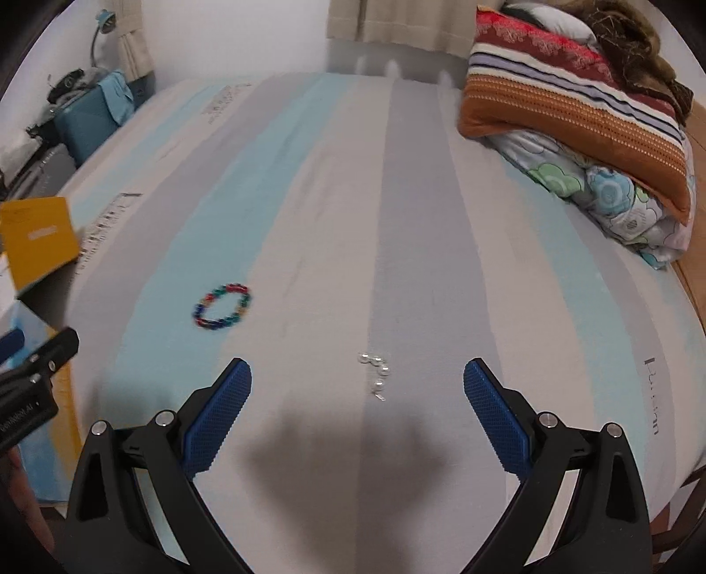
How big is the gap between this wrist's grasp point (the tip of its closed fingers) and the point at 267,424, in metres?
0.15

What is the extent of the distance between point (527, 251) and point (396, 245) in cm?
22.8

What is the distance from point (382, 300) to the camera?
0.992 feet

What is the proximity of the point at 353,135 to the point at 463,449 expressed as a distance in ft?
1.95

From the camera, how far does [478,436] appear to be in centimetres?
22.1

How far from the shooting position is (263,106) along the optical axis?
1.988 feet

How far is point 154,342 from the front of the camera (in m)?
0.24

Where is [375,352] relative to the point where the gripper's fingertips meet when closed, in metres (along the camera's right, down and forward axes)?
(0.014, 0.027, 0.136)

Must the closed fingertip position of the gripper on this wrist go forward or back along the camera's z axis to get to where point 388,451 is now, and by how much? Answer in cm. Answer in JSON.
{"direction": "forward", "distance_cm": 8.3}

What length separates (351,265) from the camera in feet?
1.08

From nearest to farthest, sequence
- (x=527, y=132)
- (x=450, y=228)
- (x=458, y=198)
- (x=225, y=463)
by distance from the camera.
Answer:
1. (x=225, y=463)
2. (x=450, y=228)
3. (x=458, y=198)
4. (x=527, y=132)

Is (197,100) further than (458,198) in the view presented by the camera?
Yes

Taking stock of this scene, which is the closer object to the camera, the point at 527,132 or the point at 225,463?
the point at 225,463

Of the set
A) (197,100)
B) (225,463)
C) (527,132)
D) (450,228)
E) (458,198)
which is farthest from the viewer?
(197,100)

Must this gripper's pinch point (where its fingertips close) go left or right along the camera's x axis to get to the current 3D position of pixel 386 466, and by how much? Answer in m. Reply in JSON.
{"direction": "right", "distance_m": 0.023}

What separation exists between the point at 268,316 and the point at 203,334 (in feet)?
0.25

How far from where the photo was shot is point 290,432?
8.42 inches

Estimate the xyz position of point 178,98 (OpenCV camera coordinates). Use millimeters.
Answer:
(-664, -692, 643)

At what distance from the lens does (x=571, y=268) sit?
14.72 inches

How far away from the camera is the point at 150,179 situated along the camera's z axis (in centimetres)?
42.3

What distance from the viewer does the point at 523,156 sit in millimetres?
529

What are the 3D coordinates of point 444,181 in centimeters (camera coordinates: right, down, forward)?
(15.9, -20.0, 46.6)

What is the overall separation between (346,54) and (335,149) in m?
0.62

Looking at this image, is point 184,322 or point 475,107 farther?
point 475,107

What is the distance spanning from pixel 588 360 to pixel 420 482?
0.940ft

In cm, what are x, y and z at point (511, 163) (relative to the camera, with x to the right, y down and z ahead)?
(39.1, -32.2, 56.9)

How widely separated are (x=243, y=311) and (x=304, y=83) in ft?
2.68
